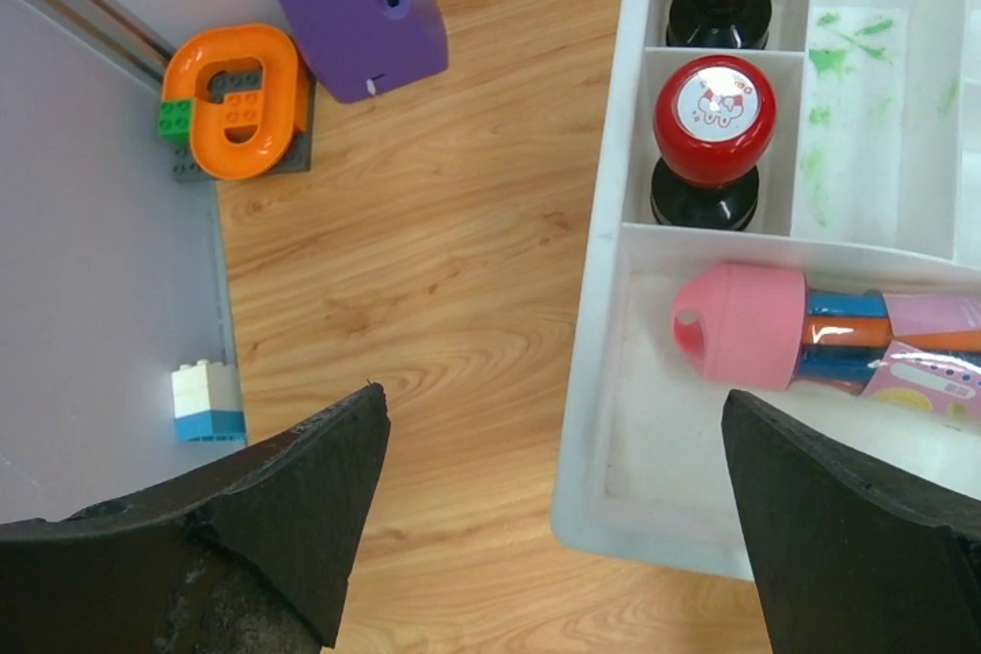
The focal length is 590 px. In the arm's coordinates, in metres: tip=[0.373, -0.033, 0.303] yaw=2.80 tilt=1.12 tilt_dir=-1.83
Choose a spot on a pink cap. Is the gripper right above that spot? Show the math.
Pink cap: pixel (739, 307)
Going straight down, the gripper lands at: (570, 410)
Error right in the image ≈ 0.052 m
Error up in the image ≈ 0.035 m
Image right, in the arm's axes = (cos(yaw), sin(yaw)) = (cos(2.80), sin(2.80)) = (-0.942, 0.335)
Image up, in the arm's axes = (-sin(yaw), cos(yaw)) = (-0.335, -0.942)
Move = error right × image right + error up × image up = 0.052 × (-0.942, 0.335) + 0.035 × (-0.335, -0.942) = (-0.061, -0.016) m
Goal = tip + move = (0.373, -0.033) + (-0.061, -0.016) = (0.312, -0.049) m
Distance to move = √((-0.061)² + (-0.016)²) = 0.063 m
Lined up (within 0.02 m)? 0.063 ≥ 0.02, so no
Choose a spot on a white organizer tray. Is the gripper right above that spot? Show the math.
White organizer tray: pixel (936, 166)
Going straight down, the gripper lands at: (570, 410)
Error right in the image ≈ 0.122 m
Error up in the image ≈ 0.084 m
Image right, in the arm's axes = (cos(yaw), sin(yaw)) = (cos(2.80), sin(2.80)) = (-0.942, 0.335)
Image up, in the arm's axes = (-sin(yaw), cos(yaw)) = (-0.335, -0.942)
Move = error right × image right + error up × image up = 0.122 × (-0.942, 0.335) + 0.084 × (-0.335, -0.942) = (-0.143, -0.038) m
Goal = tip + move = (0.373, -0.033) + (-0.143, -0.038) = (0.230, -0.071) m
Distance to move = √((-0.143)² + (-0.038)²) = 0.148 m
Lined up (within 0.02 m)? 0.148 ≥ 0.02, so no
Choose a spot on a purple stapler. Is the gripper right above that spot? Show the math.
Purple stapler: pixel (369, 41)
Going straight down, the gripper lands at: (570, 410)
Error right in the image ≈ -0.187 m
Error up in the image ≈ 0.302 m
Image right, in the arm's axes = (cos(yaw), sin(yaw)) = (cos(2.80), sin(2.80)) = (-0.942, 0.335)
Image up, in the arm's axes = (-sin(yaw), cos(yaw)) = (-0.335, -0.942)
Move = error right × image right + error up × image up = -0.187 × (-0.942, 0.335) + 0.302 × (-0.335, -0.942) = (0.075, -0.347) m
Goal = tip + move = (0.373, -0.033) + (0.075, -0.347) = (0.448, -0.380) m
Distance to move = √(0.075² + (-0.347)²) = 0.355 m
Lined up (within 0.02 m)? 0.355 ≥ 0.02, so no
